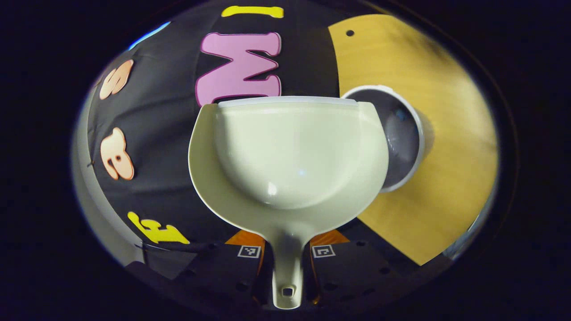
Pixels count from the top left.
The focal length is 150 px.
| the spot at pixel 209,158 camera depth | 14.3 centimeters |
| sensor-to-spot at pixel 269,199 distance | 14.8 centimeters |
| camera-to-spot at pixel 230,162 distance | 15.3 centimeters |
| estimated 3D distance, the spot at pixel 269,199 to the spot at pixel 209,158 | 8.6 centimeters |
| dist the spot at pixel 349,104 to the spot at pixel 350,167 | 8.4 centimeters |
